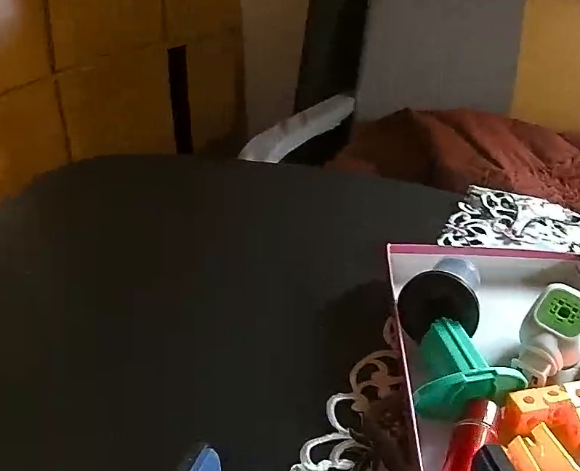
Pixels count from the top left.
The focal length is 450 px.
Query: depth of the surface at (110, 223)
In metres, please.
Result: 0.517 metres.
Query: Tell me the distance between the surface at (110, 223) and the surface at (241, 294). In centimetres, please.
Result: 23.8 centimetres.
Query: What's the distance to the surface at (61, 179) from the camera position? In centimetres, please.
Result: 68.4 centimetres.
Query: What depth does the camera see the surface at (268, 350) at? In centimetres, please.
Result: 31.4 centimetres.
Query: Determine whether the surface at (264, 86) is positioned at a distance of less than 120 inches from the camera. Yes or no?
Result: Yes.
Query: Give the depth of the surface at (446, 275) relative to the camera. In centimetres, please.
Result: 27.9 centimetres.
